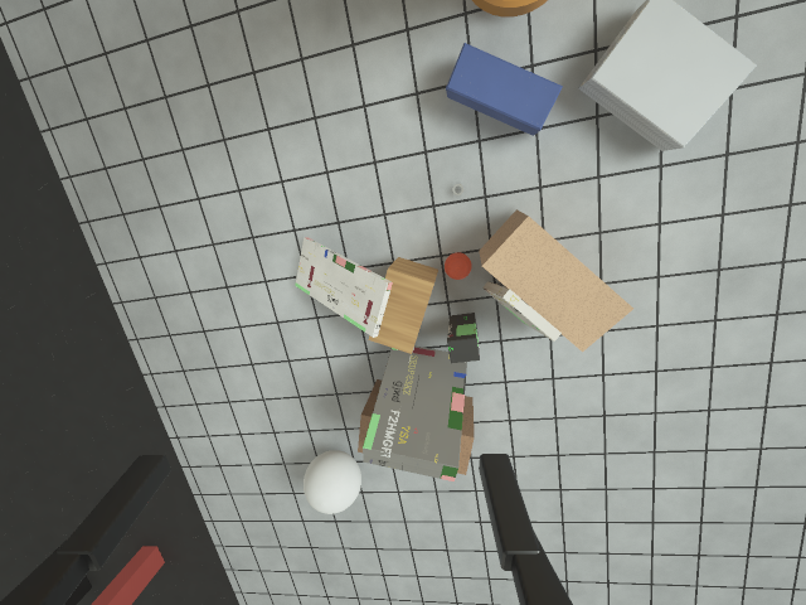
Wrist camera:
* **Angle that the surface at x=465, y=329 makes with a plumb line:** 0°
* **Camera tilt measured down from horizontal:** 70°
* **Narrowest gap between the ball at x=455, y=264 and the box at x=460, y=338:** 4 cm
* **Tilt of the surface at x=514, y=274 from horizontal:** 0°
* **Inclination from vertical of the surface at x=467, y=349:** 90°
